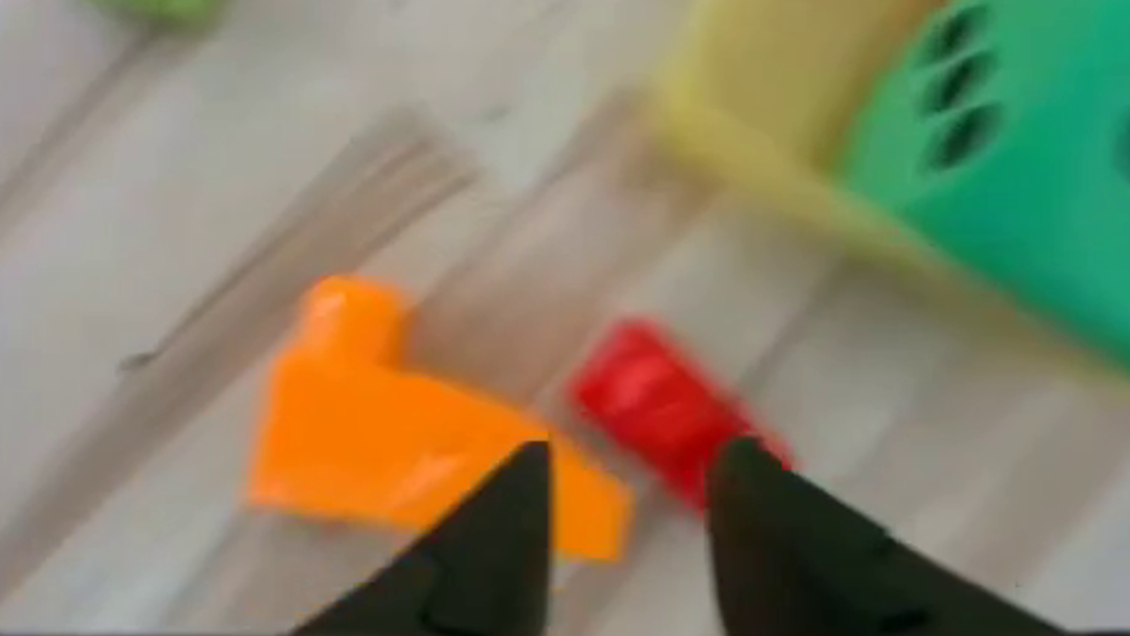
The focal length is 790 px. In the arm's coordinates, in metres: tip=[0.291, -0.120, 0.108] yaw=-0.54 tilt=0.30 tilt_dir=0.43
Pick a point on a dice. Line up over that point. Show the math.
Dice: at (1092, 140)
Going straight down, the gripper lands at: (518, 355)
Error right in the picture ~ 0.109 m
Error up in the picture ~ 0.054 m
Picture right, in the arm's axes = (cos(yaw), sin(yaw)) = (cos(-0.54), sin(-0.54)) = (0.858, -0.514)
Picture up, in the arm's axes = (-sin(yaw), cos(yaw)) = (0.514, 0.858)
Move = error right * picture right + error up * picture up = 0.109 * (0.858, -0.514) + 0.054 * (0.514, 0.858) = (0.121, -0.010) m
Goal = tip + move = (0.291, -0.120) + (0.121, -0.010) = (0.412, -0.130) m
Length of the move = sqrt(0.121**2 + (-0.010)**2) = 0.121 m
Lined up already (within 0.02 m)? 0.121 >= 0.02, so no
